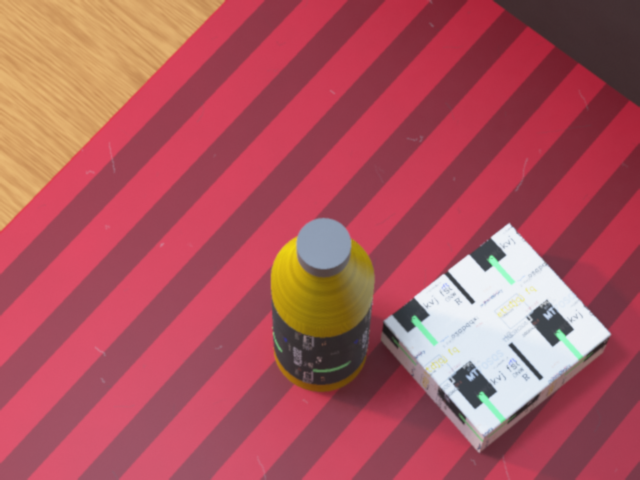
the surface at (259, 76) minus the bottle located at (321, 307) depth:
20.8 cm
the surface at (24, 423) → the box located at (494, 337) length:
29.8 cm
lens-to-box located at (494, 337) distance:
118.9 cm
the surface at (259, 76) → the bottle located at (321, 307) length:
25.9 cm
depth reading for the surface at (356, 236):
125.3 cm
